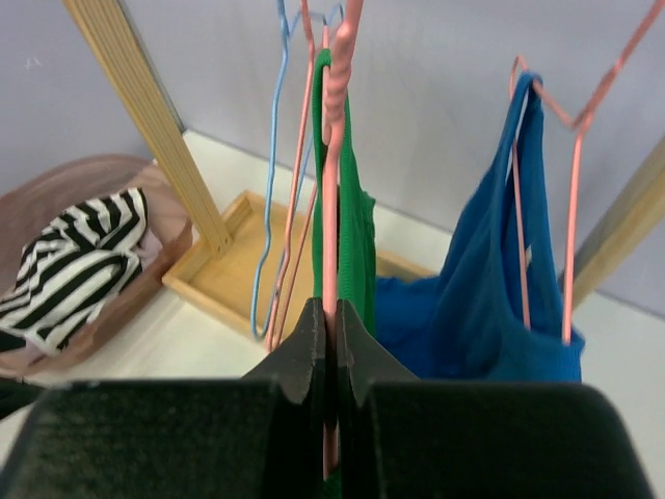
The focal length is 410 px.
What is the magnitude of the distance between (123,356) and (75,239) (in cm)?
21.3

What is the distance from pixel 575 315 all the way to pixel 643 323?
4.10 inches

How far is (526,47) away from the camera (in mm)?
453

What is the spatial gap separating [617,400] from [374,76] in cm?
59.3

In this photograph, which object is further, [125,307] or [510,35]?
[125,307]

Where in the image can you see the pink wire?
[330, 156]

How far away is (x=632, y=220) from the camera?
0.813 ft

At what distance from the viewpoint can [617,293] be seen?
2.182ft

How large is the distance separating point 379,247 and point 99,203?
557mm

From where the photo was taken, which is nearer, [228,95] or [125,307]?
[125,307]

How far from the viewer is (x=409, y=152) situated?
67.0 cm

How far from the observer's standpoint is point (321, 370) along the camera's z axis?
3.28 inches

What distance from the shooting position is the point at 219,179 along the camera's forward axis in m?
0.898

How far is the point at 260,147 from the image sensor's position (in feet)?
2.936

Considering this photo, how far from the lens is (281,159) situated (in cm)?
88.8

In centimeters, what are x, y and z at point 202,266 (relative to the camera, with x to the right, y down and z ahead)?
(-25.1, 2.4, 75.9)

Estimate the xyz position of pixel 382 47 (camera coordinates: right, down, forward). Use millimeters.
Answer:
(63, -280, 547)
